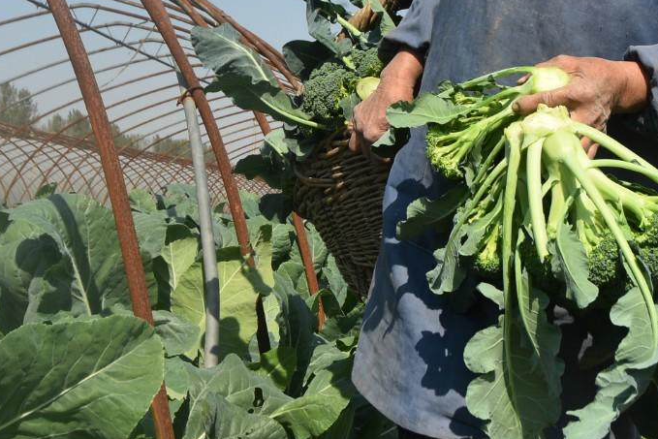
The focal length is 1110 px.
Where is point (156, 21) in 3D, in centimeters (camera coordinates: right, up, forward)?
(-35, 40, 224)

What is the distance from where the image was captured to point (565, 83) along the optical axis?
58.1 inches

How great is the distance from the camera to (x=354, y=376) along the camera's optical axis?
183 centimetres

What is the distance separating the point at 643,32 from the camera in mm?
1615

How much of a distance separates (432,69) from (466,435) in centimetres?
57

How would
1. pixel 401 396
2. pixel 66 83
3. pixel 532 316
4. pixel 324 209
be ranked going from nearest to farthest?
1. pixel 532 316
2. pixel 401 396
3. pixel 324 209
4. pixel 66 83

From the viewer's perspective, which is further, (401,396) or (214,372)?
(214,372)

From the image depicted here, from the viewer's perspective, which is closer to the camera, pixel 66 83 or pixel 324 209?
pixel 324 209

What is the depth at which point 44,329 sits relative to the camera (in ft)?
4.65

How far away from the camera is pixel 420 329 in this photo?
167 cm

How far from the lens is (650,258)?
1396 mm

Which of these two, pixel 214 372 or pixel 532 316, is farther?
pixel 214 372

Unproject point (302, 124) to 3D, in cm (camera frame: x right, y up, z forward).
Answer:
(-5, 17, 204)

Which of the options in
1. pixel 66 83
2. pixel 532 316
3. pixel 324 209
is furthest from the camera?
pixel 66 83

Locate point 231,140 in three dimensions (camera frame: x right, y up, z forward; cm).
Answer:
(-133, 110, 1538)

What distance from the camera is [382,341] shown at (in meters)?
1.77

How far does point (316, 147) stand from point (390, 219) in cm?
34

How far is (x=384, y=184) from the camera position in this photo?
1.93 metres

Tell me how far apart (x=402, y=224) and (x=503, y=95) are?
24 cm

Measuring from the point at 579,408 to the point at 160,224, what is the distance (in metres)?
1.47

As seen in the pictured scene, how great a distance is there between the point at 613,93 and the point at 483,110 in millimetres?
182

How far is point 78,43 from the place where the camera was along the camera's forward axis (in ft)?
5.74

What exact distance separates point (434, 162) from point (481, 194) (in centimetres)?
9
